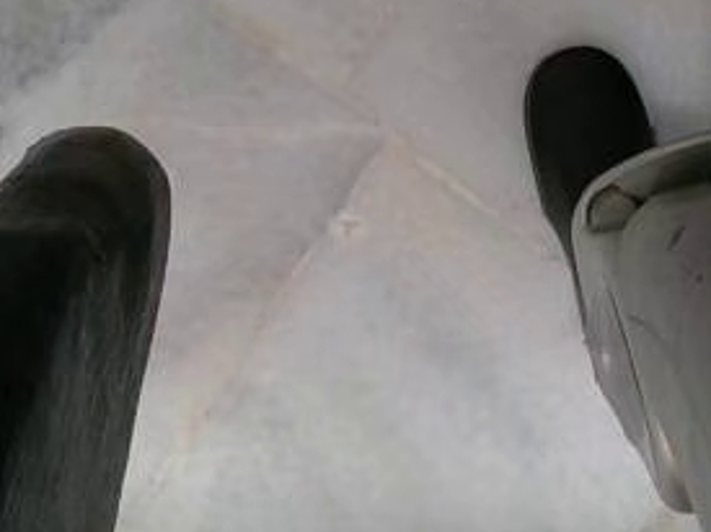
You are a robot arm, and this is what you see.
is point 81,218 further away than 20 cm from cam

nope

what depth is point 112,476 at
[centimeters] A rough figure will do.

9 cm

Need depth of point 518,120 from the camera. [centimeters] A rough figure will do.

62 cm

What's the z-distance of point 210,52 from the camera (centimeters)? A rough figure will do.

63 cm

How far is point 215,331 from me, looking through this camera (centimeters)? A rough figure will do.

67 cm

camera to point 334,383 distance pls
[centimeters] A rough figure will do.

67 cm

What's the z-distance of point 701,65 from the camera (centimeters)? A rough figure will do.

60 cm

